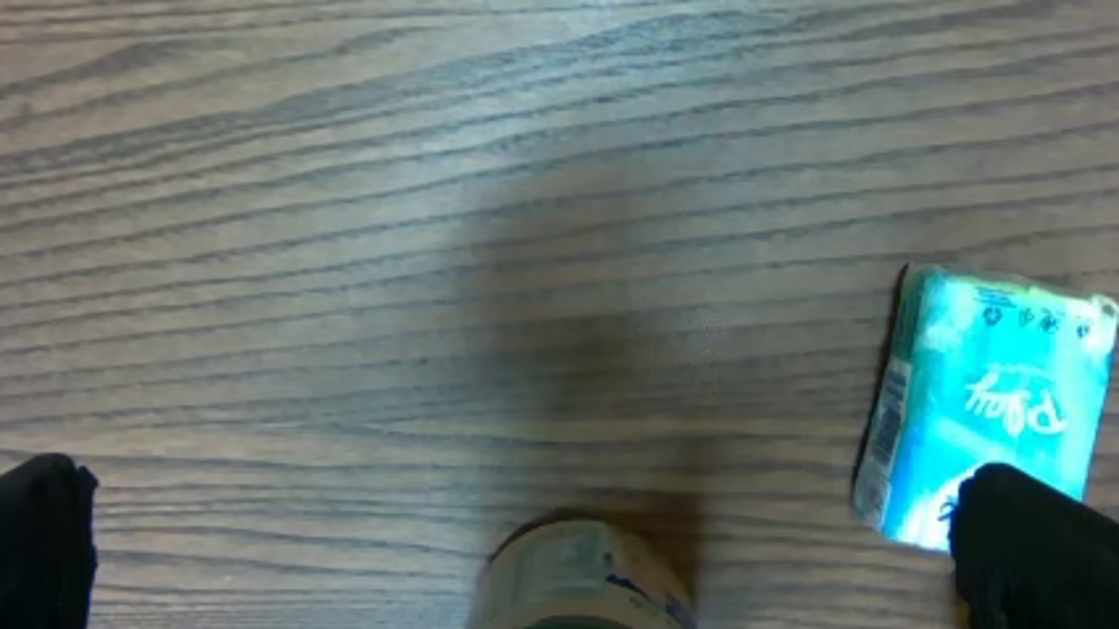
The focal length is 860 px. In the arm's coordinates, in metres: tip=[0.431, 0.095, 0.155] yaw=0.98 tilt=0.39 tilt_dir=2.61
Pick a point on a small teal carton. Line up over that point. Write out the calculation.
Small teal carton: at (991, 403)
Spot straight below the gripper: (563, 286)
Gap right in the picture: about 0.112 m
Gap up in the picture: about -0.026 m
Picture right, in the arm's axes = (cos(yaw), sin(yaw)) = (cos(0.98), sin(0.98)) = (0.557, 0.830)
Picture up, in the arm's axes = (-sin(yaw), cos(yaw)) = (-0.830, 0.557)
Move = gap right * picture right + gap up * picture up = 0.112 * (0.557, 0.830) + (-0.026) * (-0.830, 0.557) = (0.084, 0.078) m
Target = tip + move = (0.431, 0.095) + (0.084, 0.078) = (0.515, 0.173) m
Distance to move = sqrt(0.084^2 + 0.078^2) = 0.115 m
Already lined up (within 0.02 m)? 0.115 >= 0.02, so no
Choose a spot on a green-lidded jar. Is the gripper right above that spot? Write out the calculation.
Green-lidded jar: at (588, 603)
Spot straight below the gripper: (563, 286)
Gap right in the picture: about 0.007 m
Gap up in the picture: about -0.065 m
Picture right, in the arm's axes = (cos(yaw), sin(yaw)) = (cos(0.98), sin(0.98)) = (0.557, 0.830)
Picture up, in the arm's axes = (-sin(yaw), cos(yaw)) = (-0.830, 0.557)
Move = gap right * picture right + gap up * picture up = 0.007 * (0.557, 0.830) + (-0.065) * (-0.830, 0.557) = (0.058, -0.030) m
Target = tip + move = (0.431, 0.095) + (0.058, -0.030) = (0.489, 0.065) m
Distance to move = sqrt(0.058^2 + (-0.030)^2) = 0.065 m
Lined up (within 0.02 m)? 0.065 >= 0.02, so no
